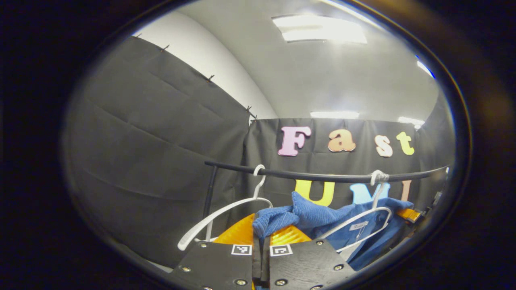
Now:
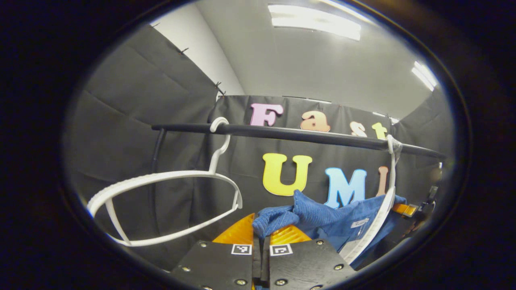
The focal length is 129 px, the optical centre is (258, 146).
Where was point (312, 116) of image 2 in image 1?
[338, 134]
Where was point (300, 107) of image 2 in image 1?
[326, 126]
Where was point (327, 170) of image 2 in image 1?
[351, 187]
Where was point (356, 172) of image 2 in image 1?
[379, 186]
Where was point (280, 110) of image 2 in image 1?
[308, 132]
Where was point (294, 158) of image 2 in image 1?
hidden
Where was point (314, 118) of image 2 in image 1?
[340, 137]
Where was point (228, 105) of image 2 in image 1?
[260, 129]
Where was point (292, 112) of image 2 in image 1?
[320, 132]
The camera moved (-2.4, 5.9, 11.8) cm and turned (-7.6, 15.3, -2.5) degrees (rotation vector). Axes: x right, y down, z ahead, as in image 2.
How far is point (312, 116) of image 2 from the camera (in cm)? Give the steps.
In image 1: (338, 134)
Lens distortion: too large to triangulate
Estimated depth ≈ 100.0 cm
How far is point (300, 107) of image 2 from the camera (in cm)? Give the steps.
In image 1: (326, 126)
Lens distortion: too large to triangulate
Estimated depth ≈ 105.0 cm
